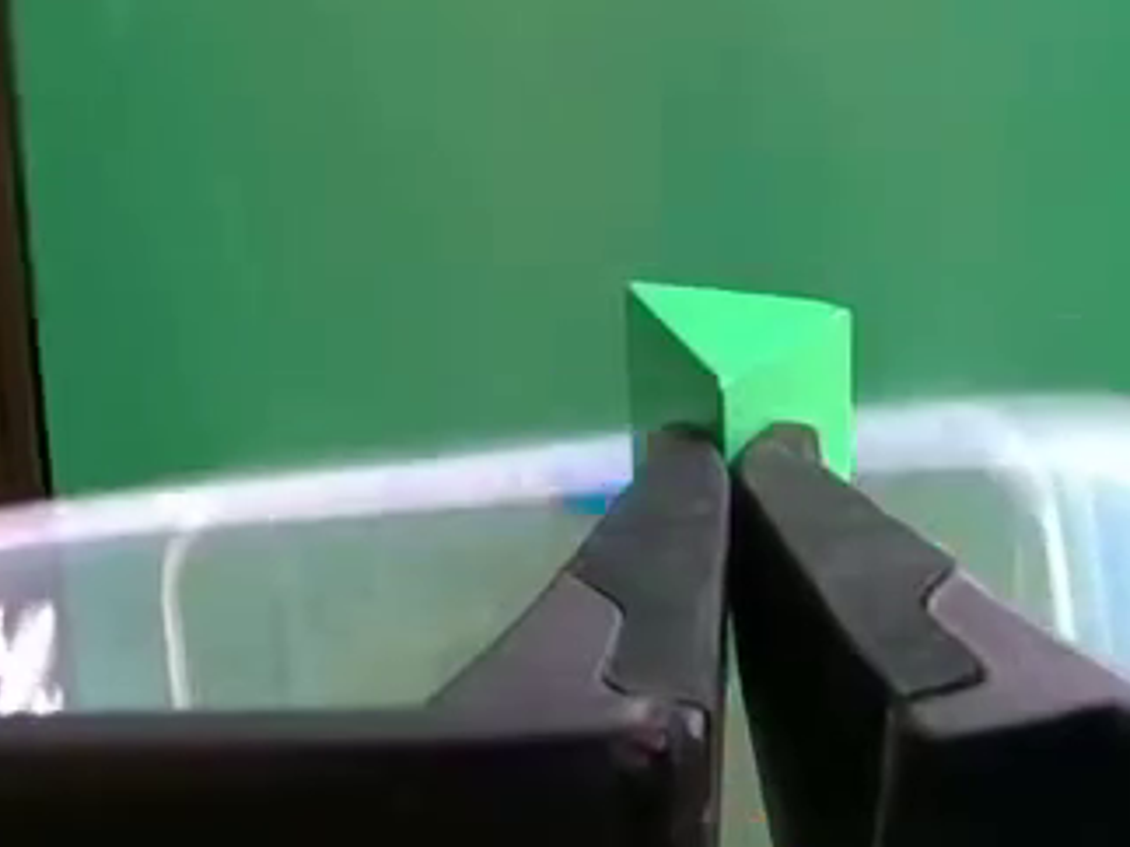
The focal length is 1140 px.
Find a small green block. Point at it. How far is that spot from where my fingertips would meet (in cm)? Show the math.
Where the fingertips would meet: at (742, 470), depth ~ 10.9 cm
Small green block: at (736, 358), depth ~ 10.7 cm
Forward = object depth - fingertip depth = 10.7 - 10.9 = -0.2 cm
Right of the fingertips ~ -0.1 cm
Down from the fingertips ~ -1.1 cm
Straight-line distance = sqrt(forward**2 + right**2 + down**2) = sqrt((-0.2)**2 + (-0.1)**2 + (-1.1)**2) = 1.1 cm
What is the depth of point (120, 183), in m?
0.245
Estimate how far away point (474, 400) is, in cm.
23.3
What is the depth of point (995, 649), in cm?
6.4
